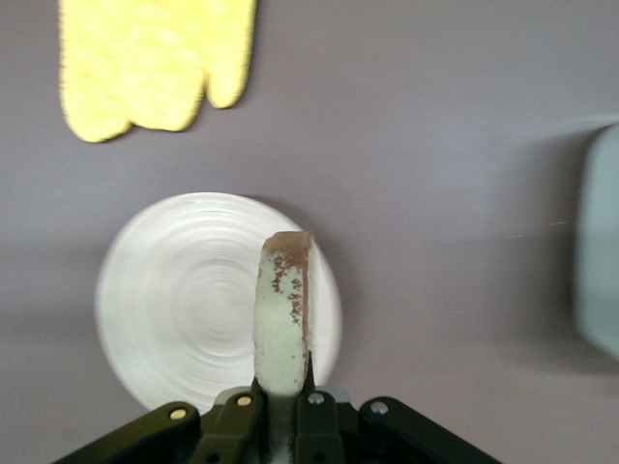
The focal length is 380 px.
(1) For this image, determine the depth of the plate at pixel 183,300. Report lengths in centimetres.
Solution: Estimated at 48.3 centimetres.
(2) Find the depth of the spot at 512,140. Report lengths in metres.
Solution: 0.423 metres or so.
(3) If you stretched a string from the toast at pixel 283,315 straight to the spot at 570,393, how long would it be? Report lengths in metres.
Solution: 0.471 metres
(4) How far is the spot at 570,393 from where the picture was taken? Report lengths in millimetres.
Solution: Roughly 434 millimetres.
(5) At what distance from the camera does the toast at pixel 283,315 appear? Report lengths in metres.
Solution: Its depth is about 0.120 metres.
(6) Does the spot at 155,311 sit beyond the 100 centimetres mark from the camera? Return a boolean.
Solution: False
